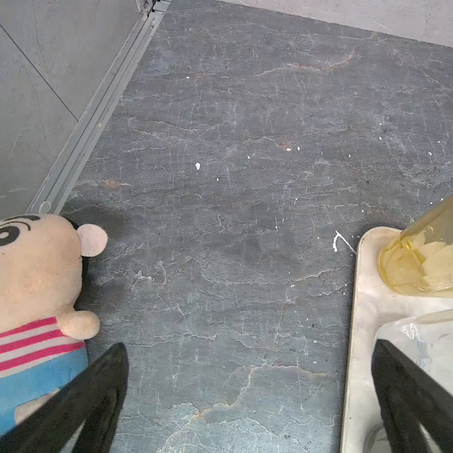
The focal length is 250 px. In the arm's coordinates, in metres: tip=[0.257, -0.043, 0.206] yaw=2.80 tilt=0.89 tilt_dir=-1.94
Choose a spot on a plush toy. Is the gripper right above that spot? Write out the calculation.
Plush toy: at (1, 288)
Going straight down, the gripper lands at: (244, 345)
Offset right in the image ~ -0.198 m
Offset up in the image ~ 0.041 m
Image right, in the arm's axes = (cos(yaw), sin(yaw)) = (cos(2.80), sin(2.80)) = (-0.942, 0.335)
Image up, in the arm's axes = (-sin(yaw), cos(yaw)) = (-0.335, -0.942)
Move = offset right * image right + offset up * image up = -0.198 * (-0.942, 0.335) + 0.041 * (-0.335, -0.942) = (0.173, -0.105) m
Goal = tip + move = (0.257, -0.043) + (0.173, -0.105) = (0.430, -0.148) m
Distance to move = sqrt(0.173**2 + (-0.105)**2) = 0.202 m
Lined up (within 0.02 m)? 0.202 >= 0.02, so no
